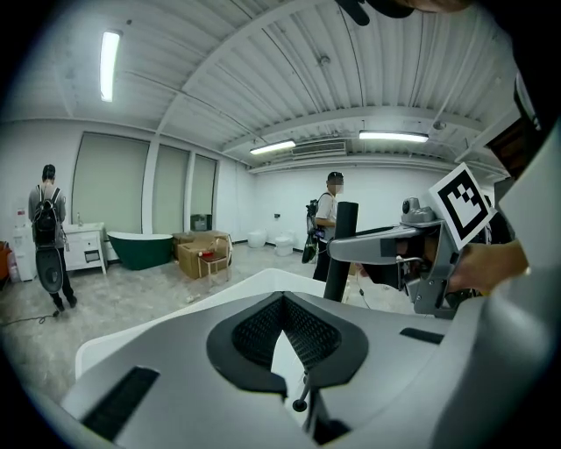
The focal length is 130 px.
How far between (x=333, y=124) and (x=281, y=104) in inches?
41.14

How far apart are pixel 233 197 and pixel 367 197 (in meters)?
3.900

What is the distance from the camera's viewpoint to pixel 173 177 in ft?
8.454

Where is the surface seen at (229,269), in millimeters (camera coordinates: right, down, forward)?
(-989, 874, 2387)

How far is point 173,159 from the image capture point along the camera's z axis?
2463mm

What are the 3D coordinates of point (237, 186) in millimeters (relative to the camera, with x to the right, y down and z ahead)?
(-1403, -1264, 4166)

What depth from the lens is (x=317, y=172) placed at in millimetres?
3545

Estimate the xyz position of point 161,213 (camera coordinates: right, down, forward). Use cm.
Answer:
(-274.7, -25.5, 245.1)

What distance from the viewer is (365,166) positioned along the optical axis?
281.4cm

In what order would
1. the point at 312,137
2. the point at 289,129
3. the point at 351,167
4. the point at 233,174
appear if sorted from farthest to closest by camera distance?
the point at 233,174, the point at 351,167, the point at 312,137, the point at 289,129

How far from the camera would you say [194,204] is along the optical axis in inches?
124.52

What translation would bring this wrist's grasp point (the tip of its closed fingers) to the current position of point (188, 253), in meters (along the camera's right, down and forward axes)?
(-1.459, 0.409, 1.698)

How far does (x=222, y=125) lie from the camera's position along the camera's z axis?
7.556 feet

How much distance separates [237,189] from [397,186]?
4606mm

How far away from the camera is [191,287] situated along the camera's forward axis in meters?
1.625

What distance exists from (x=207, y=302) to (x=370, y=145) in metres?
3.920

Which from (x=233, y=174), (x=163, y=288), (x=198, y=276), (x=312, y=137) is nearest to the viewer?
(x=163, y=288)

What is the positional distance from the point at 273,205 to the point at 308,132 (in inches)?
94.83

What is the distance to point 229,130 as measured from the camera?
2.486 meters

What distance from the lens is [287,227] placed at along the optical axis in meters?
4.097

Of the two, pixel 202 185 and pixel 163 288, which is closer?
pixel 163 288

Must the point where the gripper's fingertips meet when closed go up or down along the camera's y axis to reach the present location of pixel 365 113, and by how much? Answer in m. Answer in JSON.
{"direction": "up", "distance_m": 1.754}

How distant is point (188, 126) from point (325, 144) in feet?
9.947

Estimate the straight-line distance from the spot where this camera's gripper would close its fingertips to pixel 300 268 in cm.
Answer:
284.7

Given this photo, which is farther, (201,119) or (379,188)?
(379,188)

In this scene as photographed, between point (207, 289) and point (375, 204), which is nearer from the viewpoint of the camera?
point (207, 289)

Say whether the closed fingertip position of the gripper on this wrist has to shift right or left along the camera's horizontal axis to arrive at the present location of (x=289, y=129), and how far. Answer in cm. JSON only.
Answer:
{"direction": "right", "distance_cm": 16.4}
